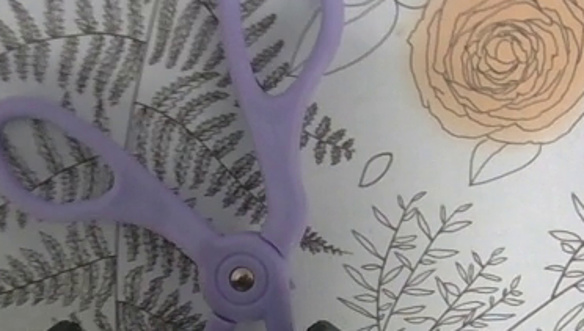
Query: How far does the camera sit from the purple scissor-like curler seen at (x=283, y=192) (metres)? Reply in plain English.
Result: The image puts the purple scissor-like curler seen at (x=283, y=192) at a depth of 0.15 m.
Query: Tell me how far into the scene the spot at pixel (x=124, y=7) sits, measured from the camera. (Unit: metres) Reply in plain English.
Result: The camera is separated from the spot at pixel (x=124, y=7) by 0.15 m.
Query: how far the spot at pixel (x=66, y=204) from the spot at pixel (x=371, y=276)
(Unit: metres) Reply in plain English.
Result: The vector from the spot at pixel (x=66, y=204) to the spot at pixel (x=371, y=276) has a length of 0.07 m.
